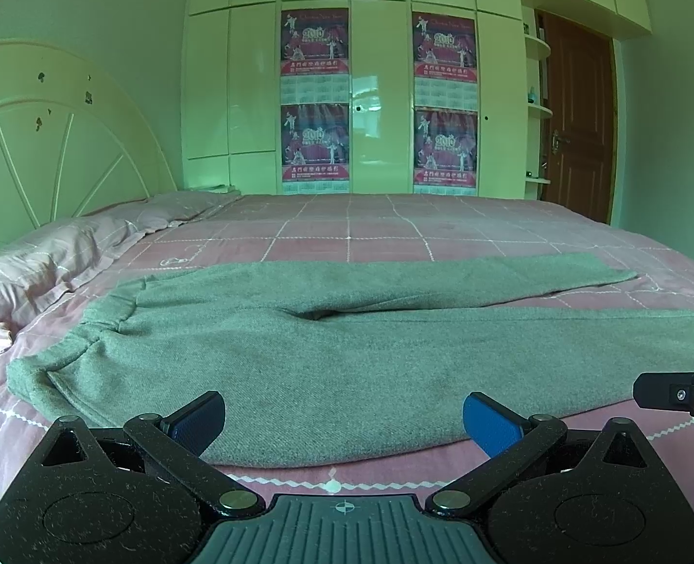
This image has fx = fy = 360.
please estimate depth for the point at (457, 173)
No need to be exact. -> 203 cm
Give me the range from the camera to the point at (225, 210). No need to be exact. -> 116 cm
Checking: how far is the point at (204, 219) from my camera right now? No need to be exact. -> 104 cm
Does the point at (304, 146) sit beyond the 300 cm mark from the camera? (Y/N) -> N
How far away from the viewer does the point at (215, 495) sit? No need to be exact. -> 6 cm
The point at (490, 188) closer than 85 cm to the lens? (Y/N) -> N
